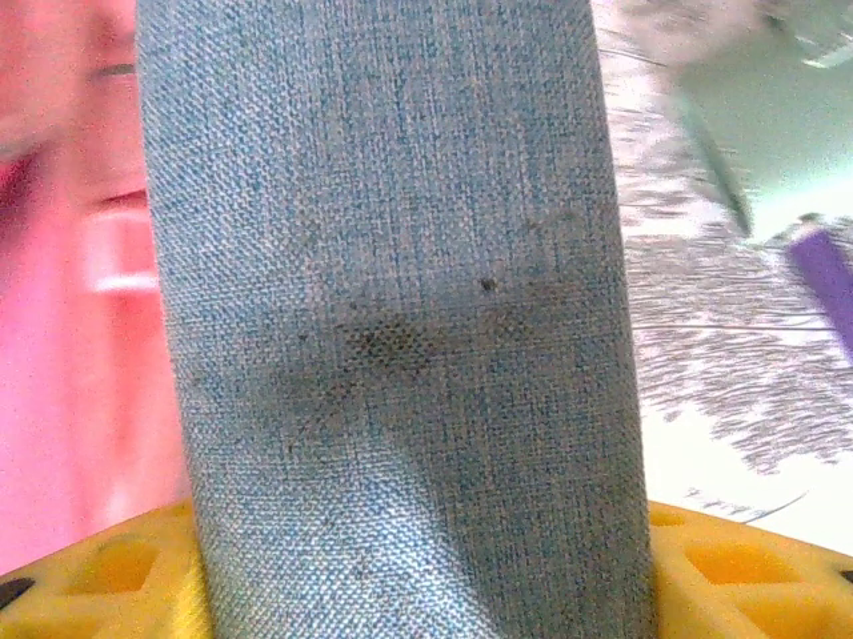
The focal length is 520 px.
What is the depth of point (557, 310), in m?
0.062
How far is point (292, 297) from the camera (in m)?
0.061
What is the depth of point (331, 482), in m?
0.061
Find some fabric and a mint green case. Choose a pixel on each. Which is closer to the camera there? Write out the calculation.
Fabric: pixel (380, 176), depth ≈ 6.2 cm
Mint green case: pixel (768, 105), depth ≈ 22.0 cm
Comparison: 6.2 < 22.0
Closer: fabric
